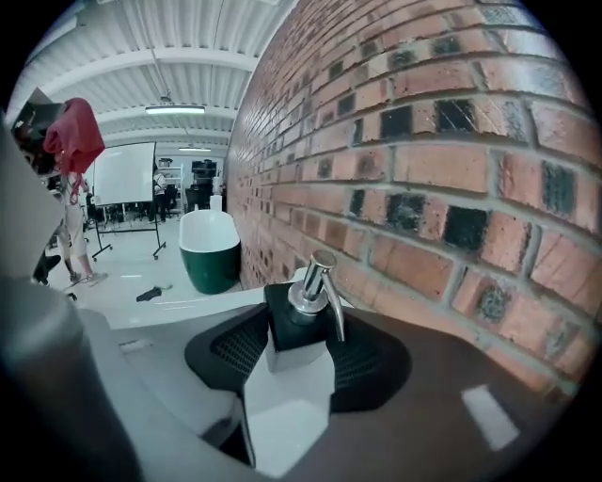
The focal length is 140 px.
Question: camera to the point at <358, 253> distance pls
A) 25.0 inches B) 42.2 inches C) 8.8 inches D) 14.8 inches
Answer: C

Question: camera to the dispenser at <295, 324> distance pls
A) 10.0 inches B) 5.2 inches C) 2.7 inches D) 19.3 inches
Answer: C

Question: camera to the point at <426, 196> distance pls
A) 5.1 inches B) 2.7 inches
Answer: A

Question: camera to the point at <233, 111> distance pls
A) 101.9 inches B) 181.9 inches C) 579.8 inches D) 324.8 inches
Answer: A

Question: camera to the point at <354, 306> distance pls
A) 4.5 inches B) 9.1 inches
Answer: B

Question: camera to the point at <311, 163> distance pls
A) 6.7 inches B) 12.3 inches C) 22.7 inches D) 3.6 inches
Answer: B

